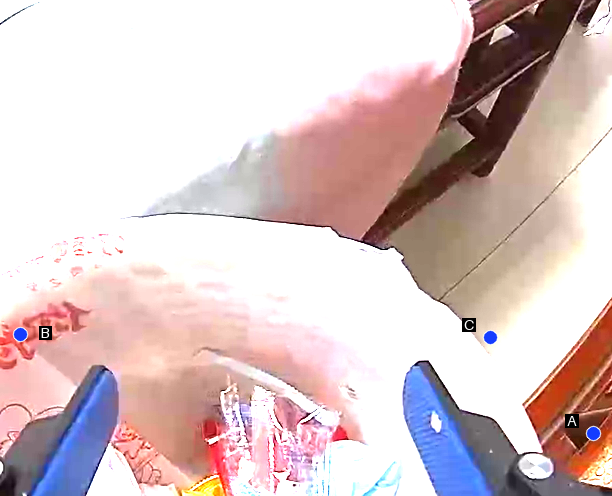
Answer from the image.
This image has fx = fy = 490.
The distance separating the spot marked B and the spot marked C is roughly 59.8 cm.
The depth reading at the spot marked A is 28.1 cm.
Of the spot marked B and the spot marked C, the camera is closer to the spot marked B.
